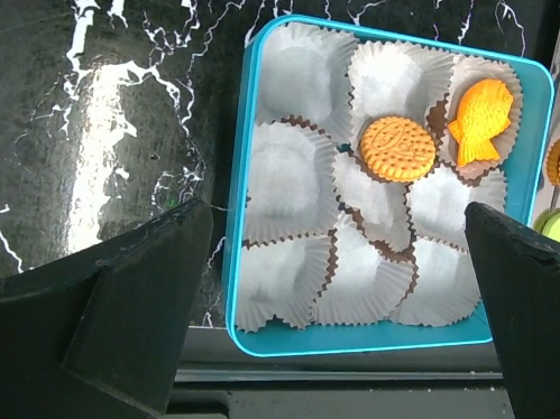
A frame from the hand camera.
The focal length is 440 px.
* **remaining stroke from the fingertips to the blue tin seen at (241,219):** 0.04 metres
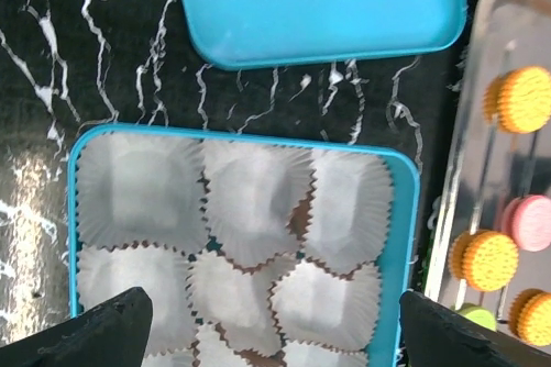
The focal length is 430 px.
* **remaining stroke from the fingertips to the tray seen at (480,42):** 0.22 metres
